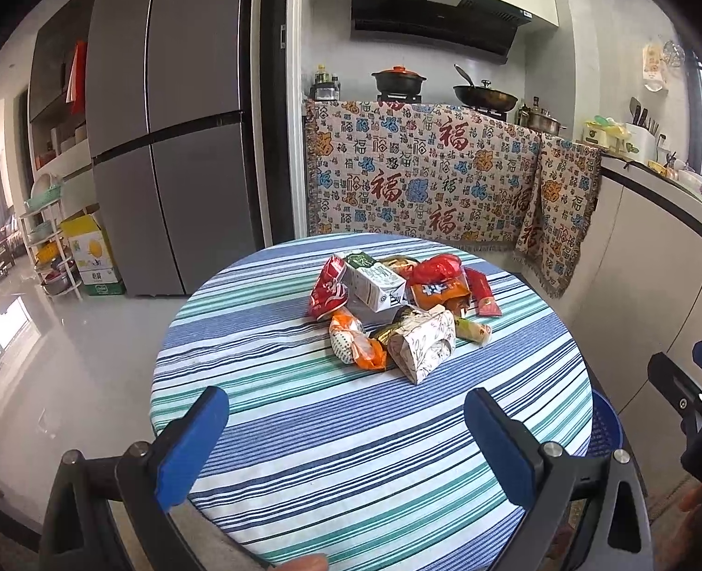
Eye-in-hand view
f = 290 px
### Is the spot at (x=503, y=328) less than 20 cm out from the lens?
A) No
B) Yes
A

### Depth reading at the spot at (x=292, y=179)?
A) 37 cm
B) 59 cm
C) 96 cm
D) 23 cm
C

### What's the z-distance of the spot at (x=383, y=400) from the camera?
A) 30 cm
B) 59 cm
A

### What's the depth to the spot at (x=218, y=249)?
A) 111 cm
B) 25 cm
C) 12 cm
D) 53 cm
A

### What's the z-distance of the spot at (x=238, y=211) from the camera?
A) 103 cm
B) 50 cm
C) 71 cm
A

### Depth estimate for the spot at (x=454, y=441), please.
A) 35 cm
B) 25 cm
B

